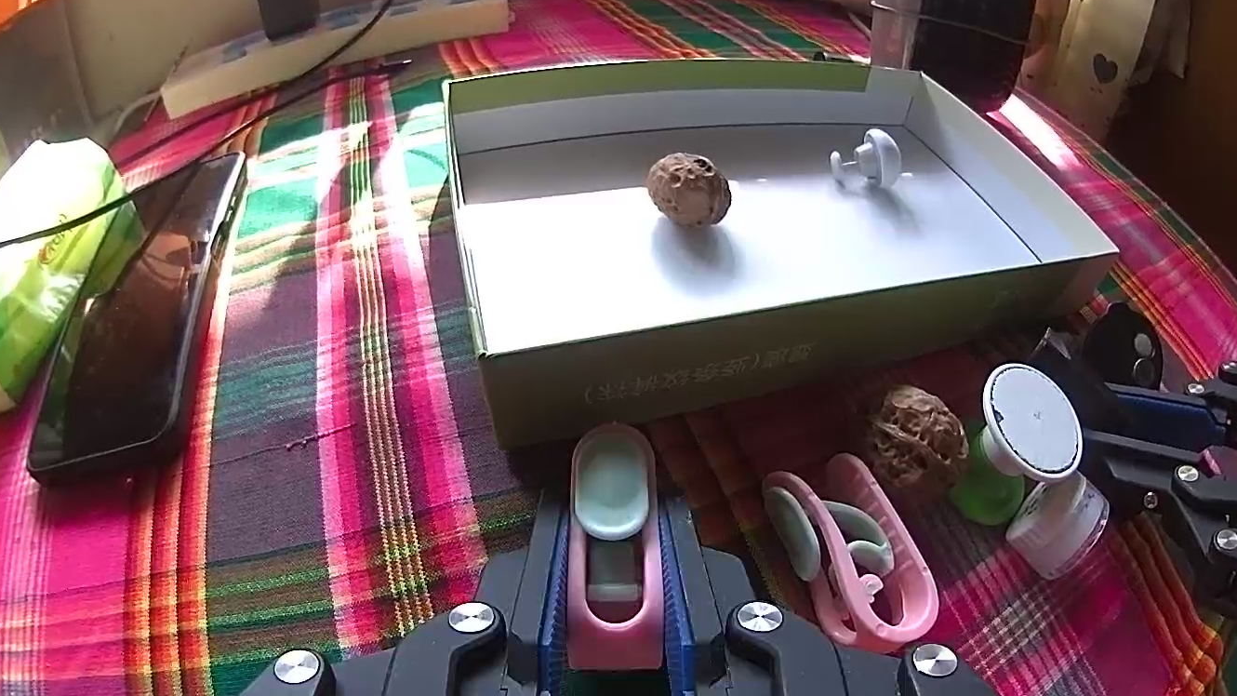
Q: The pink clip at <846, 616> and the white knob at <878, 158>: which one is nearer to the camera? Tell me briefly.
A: The pink clip, it seems.
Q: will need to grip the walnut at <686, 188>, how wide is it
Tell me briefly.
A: I'd estimate 3cm.
